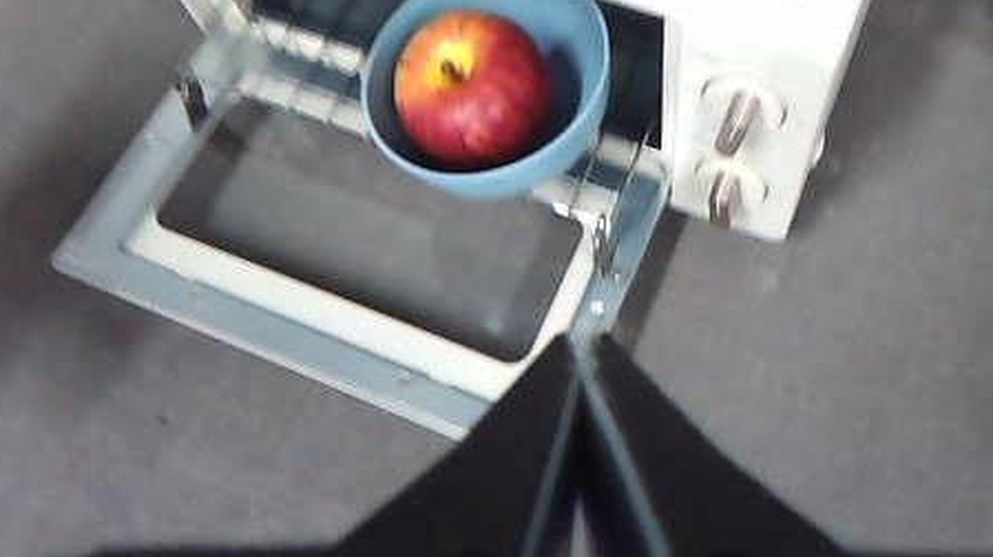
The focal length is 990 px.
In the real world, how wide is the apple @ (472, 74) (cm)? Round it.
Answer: 7 cm
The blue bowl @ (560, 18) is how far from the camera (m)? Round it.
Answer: 0.49 m
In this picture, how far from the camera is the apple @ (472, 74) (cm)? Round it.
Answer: 45 cm
